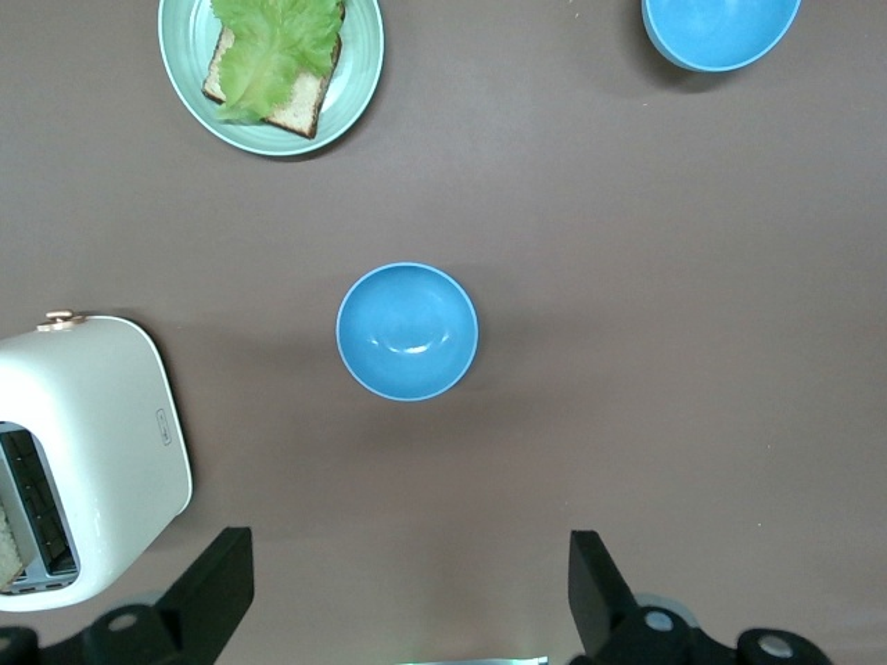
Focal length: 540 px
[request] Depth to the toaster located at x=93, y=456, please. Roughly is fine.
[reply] 17 inches.
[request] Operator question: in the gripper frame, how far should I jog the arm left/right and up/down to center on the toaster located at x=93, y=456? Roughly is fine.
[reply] Move 11 inches left and 2 inches down.
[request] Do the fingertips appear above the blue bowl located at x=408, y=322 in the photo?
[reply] No.
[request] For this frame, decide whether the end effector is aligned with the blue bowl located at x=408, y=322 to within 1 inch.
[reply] No.
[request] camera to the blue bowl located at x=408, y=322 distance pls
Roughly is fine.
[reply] 22 inches.
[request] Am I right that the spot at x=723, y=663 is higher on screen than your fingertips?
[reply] No.
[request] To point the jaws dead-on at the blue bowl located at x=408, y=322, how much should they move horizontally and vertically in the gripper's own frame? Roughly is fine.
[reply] Left by 1 inch and up by 2 inches.
